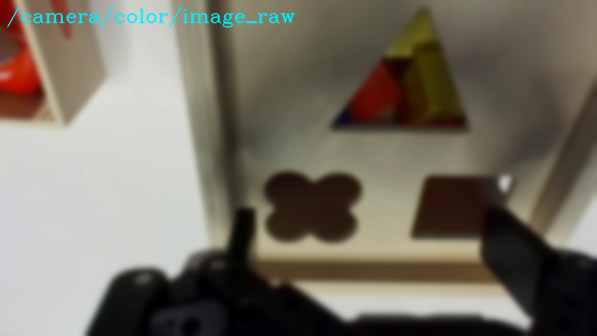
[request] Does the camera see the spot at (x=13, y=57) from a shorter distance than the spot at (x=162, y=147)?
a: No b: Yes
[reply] b: Yes
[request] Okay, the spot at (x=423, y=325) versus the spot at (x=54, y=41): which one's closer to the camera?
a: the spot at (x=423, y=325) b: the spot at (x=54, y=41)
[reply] a: the spot at (x=423, y=325)
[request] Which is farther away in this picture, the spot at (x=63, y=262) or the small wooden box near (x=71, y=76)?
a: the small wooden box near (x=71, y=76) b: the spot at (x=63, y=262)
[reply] b: the spot at (x=63, y=262)
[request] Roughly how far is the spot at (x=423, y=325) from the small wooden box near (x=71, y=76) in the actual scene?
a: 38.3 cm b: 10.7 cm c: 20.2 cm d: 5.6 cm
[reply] c: 20.2 cm
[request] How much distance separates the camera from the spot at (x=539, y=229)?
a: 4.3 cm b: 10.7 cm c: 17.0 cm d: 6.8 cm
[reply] c: 17.0 cm
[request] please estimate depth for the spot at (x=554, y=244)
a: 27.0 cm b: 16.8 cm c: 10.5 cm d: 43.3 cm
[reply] b: 16.8 cm
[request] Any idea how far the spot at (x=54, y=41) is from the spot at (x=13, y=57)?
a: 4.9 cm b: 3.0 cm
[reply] b: 3.0 cm
